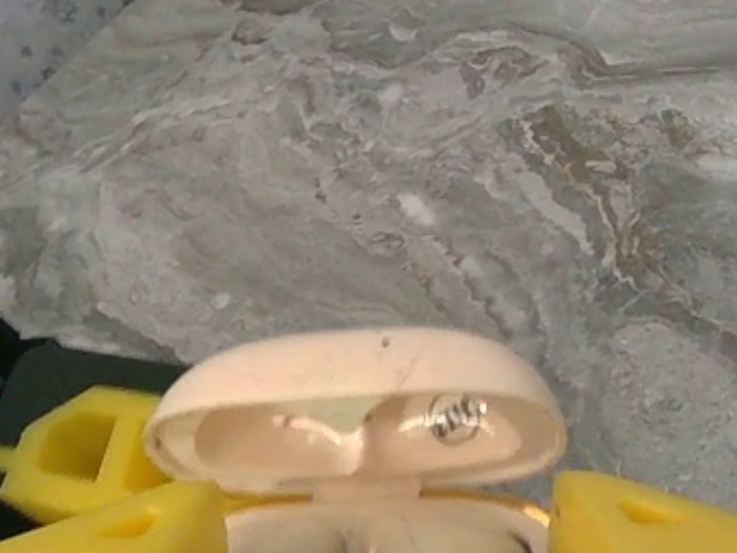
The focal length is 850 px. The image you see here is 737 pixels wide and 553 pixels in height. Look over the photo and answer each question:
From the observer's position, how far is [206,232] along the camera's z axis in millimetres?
497

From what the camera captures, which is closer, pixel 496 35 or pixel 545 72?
pixel 545 72

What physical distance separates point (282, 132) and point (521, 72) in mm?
156

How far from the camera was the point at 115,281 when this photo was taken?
0.496 m

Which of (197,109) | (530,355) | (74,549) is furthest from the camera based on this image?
(197,109)

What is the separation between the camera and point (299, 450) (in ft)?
0.339

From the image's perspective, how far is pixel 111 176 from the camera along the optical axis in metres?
0.576

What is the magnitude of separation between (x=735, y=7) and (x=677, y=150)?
118 millimetres

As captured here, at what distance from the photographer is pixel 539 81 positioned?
0.476 meters

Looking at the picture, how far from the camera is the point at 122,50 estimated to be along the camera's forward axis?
707mm

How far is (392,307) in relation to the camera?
0.405 meters

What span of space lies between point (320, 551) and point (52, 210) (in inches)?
20.40

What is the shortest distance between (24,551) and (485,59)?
1.550ft

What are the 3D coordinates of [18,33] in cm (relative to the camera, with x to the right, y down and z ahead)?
(-31.3, -21.8, 74.0)

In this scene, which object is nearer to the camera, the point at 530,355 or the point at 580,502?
the point at 580,502

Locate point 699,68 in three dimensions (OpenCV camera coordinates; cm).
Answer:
(17.5, -11.0, 43.4)

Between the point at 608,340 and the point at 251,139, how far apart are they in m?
0.286

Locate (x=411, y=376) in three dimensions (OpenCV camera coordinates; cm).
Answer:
(0.5, 1.1, 9.5)

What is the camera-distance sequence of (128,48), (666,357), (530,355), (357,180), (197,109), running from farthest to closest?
1. (128,48)
2. (197,109)
3. (357,180)
4. (530,355)
5. (666,357)

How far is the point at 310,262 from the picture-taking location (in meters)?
0.447

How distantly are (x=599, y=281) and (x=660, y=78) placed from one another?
140 millimetres

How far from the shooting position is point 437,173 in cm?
45.6
